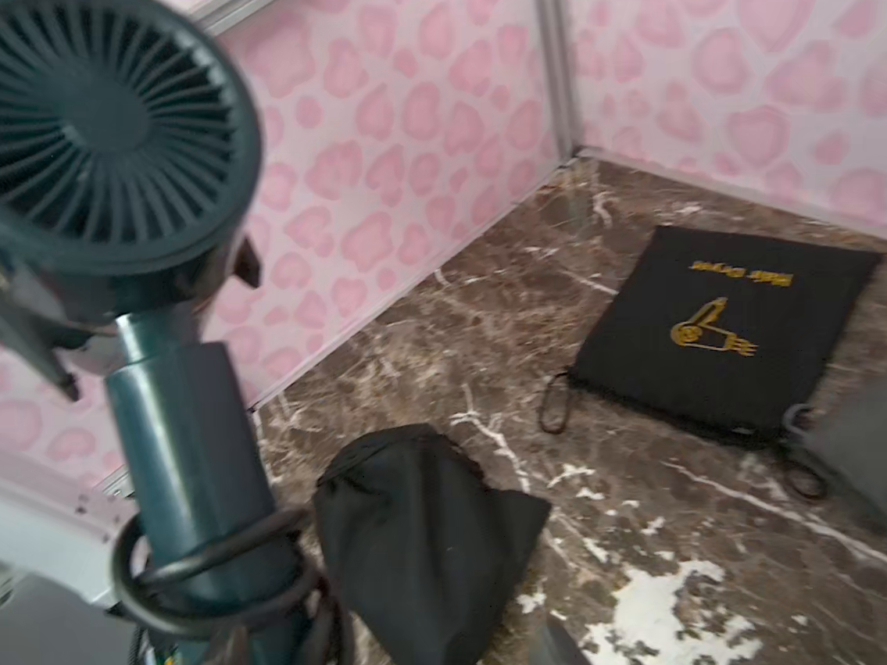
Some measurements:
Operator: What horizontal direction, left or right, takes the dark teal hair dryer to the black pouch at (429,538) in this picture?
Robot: right
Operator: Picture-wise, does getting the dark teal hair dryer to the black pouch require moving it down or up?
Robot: down
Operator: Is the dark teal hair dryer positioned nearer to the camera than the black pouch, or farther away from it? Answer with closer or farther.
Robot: closer
